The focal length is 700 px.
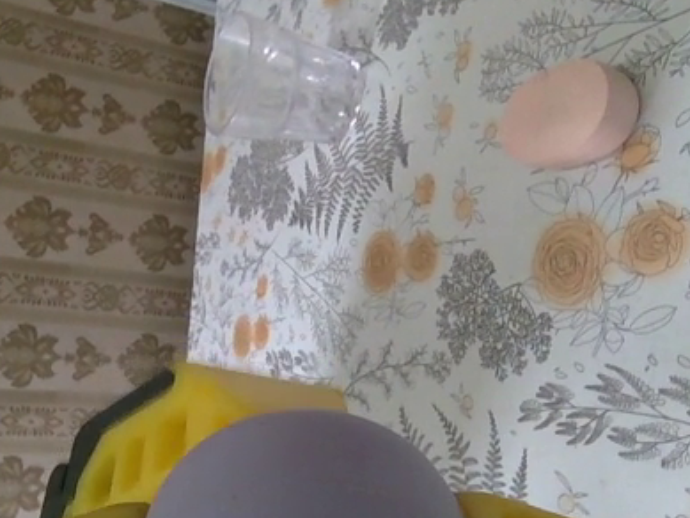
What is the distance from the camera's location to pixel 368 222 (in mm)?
460

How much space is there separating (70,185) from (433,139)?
0.508m

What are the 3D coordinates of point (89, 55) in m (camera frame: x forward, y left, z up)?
(0.790, 0.298, 0.237)

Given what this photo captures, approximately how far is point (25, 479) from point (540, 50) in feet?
2.173

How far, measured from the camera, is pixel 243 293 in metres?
0.622

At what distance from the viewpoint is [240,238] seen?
2.118 feet

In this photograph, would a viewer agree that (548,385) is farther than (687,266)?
Yes

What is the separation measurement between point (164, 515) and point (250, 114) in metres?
0.398

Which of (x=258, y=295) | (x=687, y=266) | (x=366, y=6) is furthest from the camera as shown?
(x=258, y=295)

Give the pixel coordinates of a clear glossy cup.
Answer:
(282, 86)

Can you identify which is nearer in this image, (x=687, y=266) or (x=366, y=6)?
(x=687, y=266)

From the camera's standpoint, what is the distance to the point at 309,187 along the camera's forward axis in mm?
536

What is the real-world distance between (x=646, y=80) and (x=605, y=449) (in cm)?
15.2

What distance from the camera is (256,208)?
62.1 cm

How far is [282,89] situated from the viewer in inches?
17.81

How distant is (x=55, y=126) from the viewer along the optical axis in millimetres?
763

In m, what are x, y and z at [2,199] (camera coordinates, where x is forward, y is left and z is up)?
(0.726, 0.372, 0.065)

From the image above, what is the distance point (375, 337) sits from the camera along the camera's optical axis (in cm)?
43.8
